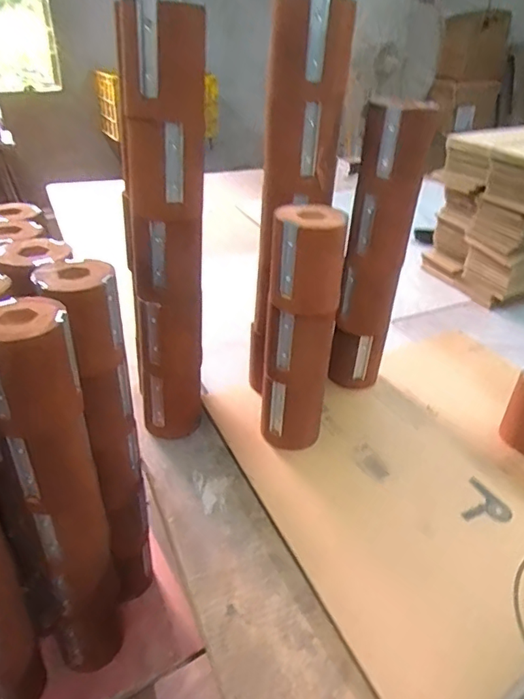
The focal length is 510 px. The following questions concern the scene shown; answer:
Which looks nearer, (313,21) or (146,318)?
(313,21)

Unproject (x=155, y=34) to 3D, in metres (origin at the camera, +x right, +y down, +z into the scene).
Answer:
(-0.096, -0.285, 0.466)

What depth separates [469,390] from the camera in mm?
797

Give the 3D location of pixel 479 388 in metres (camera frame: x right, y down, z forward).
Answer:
(0.339, 0.060, 0.800)

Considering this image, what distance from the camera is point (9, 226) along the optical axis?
627 millimetres

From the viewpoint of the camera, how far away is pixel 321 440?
684mm

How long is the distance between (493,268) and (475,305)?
86 mm

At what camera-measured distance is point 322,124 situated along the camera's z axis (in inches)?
22.66

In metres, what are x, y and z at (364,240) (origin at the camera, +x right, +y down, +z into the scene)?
(0.132, -0.140, 0.659)

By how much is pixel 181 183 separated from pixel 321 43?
0.202 m

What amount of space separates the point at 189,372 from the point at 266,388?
0.334 ft

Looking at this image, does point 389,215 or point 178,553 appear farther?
point 389,215

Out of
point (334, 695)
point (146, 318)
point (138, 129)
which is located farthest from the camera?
point (146, 318)

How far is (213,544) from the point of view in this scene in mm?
556

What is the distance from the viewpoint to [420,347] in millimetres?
893

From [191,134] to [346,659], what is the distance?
51.8 cm

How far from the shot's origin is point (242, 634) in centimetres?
47.7

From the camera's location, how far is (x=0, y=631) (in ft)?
1.799

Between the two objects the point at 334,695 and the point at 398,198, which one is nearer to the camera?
the point at 334,695

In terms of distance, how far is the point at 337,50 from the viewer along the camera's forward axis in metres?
0.551

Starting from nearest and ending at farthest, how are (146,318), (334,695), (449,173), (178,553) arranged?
(334,695), (178,553), (146,318), (449,173)

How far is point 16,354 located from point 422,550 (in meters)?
0.449

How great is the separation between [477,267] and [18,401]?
883 mm
